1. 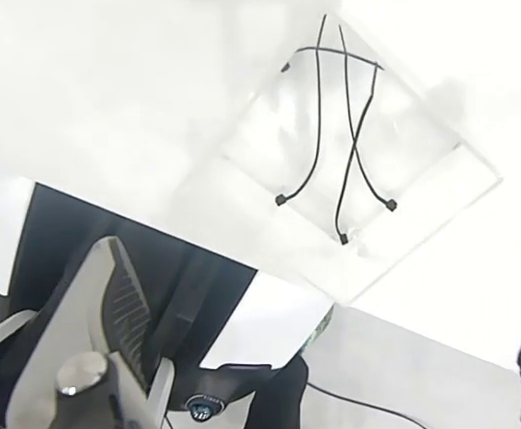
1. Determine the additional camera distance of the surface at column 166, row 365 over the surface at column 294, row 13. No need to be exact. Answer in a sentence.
The surface at column 166, row 365 is farther by 52 centimeters.
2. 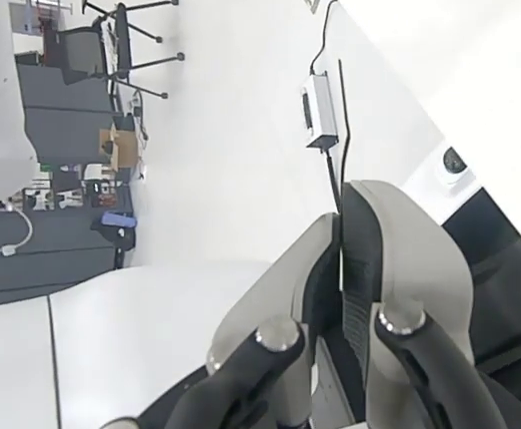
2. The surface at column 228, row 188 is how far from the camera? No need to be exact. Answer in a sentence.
It's about 261 centimeters away.
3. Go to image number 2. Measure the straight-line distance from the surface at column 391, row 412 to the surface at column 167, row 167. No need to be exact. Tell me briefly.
379 centimeters
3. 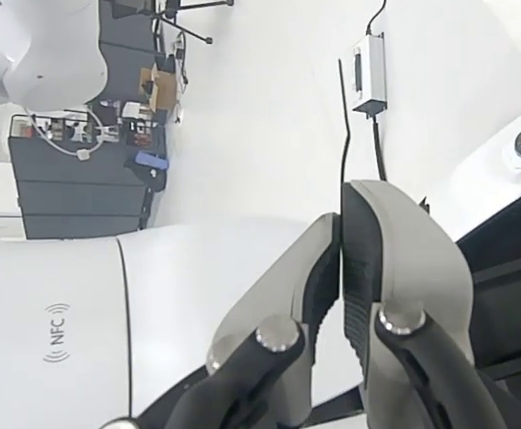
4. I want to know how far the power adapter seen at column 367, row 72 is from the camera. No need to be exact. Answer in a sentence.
Its depth is about 150 centimeters.
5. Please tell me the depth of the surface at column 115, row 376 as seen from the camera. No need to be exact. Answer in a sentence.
Its depth is about 32 centimeters.
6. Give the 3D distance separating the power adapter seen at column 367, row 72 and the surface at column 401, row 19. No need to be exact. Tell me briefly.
Approximately 21 centimeters.
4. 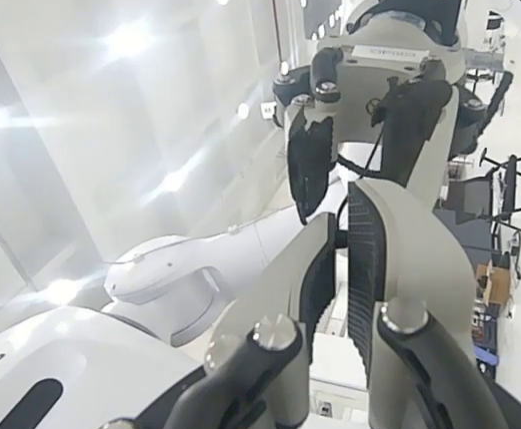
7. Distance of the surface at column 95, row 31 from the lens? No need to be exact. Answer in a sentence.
It's roughly 440 centimeters from the lens.
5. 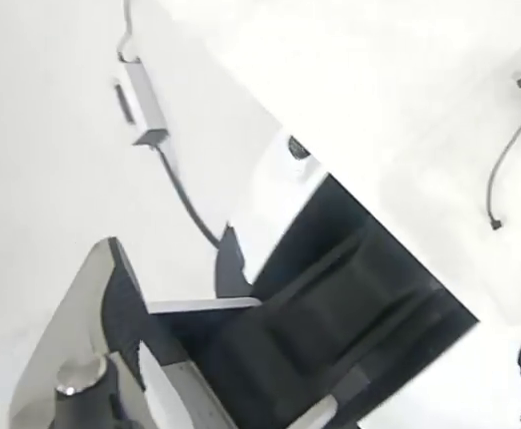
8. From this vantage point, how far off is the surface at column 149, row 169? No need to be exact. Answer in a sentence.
It's about 166 centimeters away.
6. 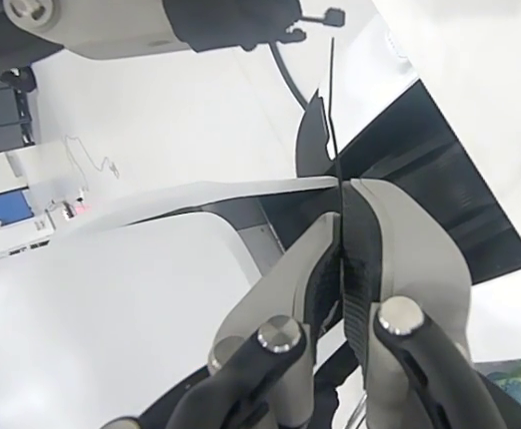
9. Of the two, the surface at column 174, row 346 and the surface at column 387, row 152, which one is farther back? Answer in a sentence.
The surface at column 387, row 152 lies farther out.
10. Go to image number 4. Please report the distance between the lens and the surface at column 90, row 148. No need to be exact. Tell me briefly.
About 453 centimeters from the camera.
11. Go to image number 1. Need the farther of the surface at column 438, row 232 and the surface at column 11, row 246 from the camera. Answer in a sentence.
The surface at column 11, row 246 lies farther out.
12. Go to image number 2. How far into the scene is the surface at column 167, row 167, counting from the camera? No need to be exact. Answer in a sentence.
It's about 378 centimeters away.
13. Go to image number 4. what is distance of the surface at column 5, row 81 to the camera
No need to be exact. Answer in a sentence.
The depth is 400 centimeters.
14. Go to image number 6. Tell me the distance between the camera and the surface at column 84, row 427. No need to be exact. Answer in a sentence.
It's roughly 33 centimeters from the lens.
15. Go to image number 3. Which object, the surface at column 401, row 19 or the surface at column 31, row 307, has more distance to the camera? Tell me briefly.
The surface at column 401, row 19.
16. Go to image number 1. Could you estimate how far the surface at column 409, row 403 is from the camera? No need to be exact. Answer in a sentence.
It's roughly 130 centimeters from the lens.
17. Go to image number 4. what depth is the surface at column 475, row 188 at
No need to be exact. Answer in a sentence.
I'd estimate 370 centimeters.
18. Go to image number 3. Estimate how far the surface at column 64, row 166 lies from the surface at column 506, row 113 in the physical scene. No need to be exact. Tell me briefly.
Just about 426 centimeters.
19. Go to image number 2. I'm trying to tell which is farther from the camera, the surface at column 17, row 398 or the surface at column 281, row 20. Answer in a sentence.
The more distant is the surface at column 281, row 20.
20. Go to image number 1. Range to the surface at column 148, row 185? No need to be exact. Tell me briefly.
24 centimeters, roughly.
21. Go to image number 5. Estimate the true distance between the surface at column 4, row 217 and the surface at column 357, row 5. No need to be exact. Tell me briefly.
Roughly 288 centimeters.
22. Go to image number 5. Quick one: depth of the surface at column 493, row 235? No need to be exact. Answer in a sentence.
It's about 22 centimeters away.
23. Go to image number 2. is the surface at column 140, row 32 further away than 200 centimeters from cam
yes
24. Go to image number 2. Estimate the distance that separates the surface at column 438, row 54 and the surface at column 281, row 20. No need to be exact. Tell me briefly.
roughly 177 centimeters
